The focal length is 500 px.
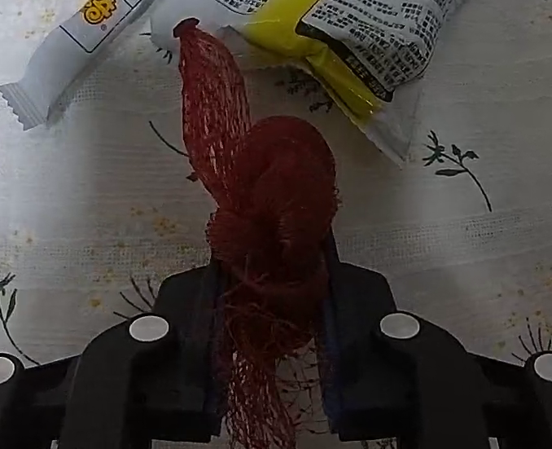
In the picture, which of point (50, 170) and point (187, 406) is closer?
point (187, 406)

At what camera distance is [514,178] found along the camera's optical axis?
148mm

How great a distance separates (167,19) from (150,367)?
0.338 feet

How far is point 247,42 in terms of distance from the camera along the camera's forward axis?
0.427ft

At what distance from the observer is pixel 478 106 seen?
5.96 inches

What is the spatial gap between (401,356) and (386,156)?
8.1 cm

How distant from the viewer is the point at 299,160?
102 millimetres

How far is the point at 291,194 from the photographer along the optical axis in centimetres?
9.9

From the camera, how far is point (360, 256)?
0.139 meters

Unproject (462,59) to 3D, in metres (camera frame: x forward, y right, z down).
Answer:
(0.154, 0.063, -0.053)

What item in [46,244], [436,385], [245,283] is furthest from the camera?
[46,244]

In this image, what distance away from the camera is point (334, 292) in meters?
0.091

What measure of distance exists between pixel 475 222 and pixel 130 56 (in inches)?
4.59

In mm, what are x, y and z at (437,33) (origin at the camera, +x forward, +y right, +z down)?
(155, 56, -63)

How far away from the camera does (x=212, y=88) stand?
10.9cm

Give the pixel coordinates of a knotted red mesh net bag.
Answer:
(268,185)

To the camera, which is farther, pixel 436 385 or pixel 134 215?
pixel 134 215
